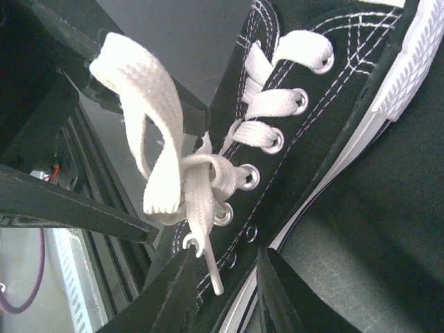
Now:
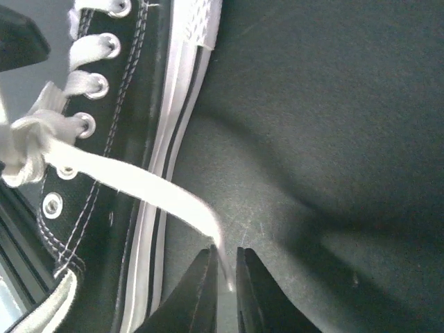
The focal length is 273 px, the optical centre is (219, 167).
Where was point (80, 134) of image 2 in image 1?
[243, 186]
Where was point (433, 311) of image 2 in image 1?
out of view
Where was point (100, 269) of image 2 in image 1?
[208, 307]
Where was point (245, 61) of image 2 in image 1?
[433, 147]
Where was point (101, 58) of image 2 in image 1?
[288, 115]
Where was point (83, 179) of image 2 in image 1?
[230, 230]
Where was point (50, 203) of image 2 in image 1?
[191, 242]
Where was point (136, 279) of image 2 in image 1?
[231, 321]
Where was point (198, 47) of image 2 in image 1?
[386, 120]
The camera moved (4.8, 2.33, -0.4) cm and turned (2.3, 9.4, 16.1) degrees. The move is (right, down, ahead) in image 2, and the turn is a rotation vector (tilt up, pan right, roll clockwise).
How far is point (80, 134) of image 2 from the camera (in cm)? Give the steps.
Same point in image 1: (243, 186)
Lens distortion: small
Corrected for the turn = (243, 186) rotated by (-2.3, -9.4, -16.1) degrees = (205, 196)
Shift in x = 205 − 80 = 125 px
Pixels from centre = 205 − 219 = -14 px
Depth = (focal length × move right − pixels from centre × move ahead) / shift = (273 × 4.8 − (-14) × (-0.4)) / 125 = (1310.4 − 5.6) / 125 = 1304.8 / 125 = 10.4 cm
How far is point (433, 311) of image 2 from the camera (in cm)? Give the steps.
Same point in image 1: out of view, so can't triangulate
Depth ≈ 8.3 cm
